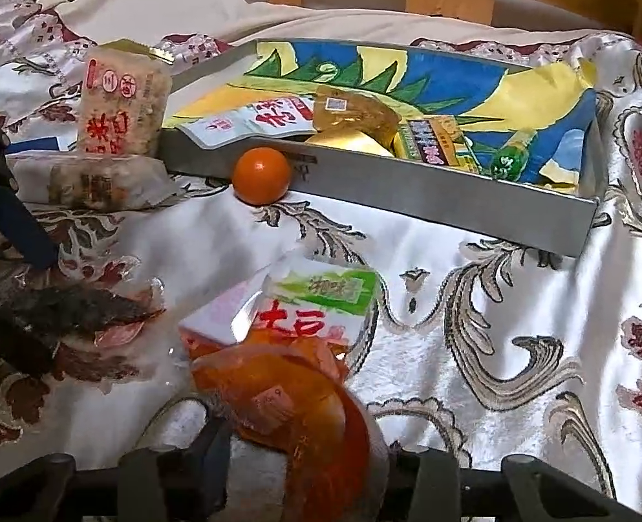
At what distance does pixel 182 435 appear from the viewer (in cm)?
15.6

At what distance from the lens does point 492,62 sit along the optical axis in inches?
16.34

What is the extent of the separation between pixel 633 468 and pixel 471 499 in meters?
0.120

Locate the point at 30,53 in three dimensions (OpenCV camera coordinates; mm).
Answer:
(-338, -260, 464)

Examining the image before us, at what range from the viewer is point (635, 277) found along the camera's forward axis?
0.233 meters

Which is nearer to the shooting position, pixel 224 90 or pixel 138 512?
pixel 138 512

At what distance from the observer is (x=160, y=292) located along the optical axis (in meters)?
0.219

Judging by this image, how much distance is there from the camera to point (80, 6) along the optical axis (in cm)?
52.5

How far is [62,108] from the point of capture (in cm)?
36.3

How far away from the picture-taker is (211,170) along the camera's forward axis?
0.987 ft

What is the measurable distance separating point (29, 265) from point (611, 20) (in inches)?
28.39

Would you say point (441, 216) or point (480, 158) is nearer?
point (441, 216)

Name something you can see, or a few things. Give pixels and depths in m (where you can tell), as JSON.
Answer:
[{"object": "clear-wrapped snack", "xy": [95, 184]}, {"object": "dark dried-fish packet", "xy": [75, 312], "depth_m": 0.202}, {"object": "grey tray", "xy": [412, 197], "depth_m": 0.257}, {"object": "orange snack packet", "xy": [302, 411]}, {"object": "orange fruit", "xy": [261, 175], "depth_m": 0.259}, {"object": "rice-cracker block", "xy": [123, 107], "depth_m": 0.289}]

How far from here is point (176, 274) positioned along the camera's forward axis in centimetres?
22.7

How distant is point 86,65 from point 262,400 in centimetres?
28.2

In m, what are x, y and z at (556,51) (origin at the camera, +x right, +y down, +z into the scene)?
(0.267, -0.241, 0.463)

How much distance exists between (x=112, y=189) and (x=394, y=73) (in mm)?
304

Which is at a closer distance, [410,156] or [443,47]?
[410,156]
